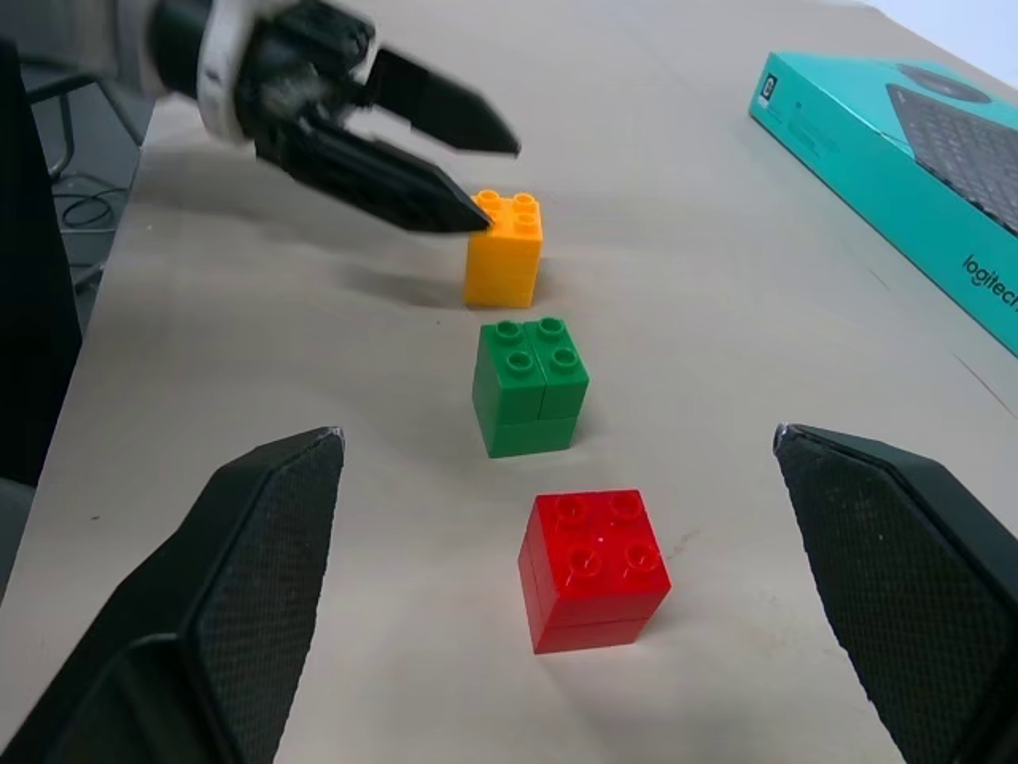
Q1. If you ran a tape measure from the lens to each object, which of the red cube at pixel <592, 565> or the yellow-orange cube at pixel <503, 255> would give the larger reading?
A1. the yellow-orange cube

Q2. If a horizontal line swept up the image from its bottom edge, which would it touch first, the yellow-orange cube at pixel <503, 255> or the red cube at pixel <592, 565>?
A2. the red cube

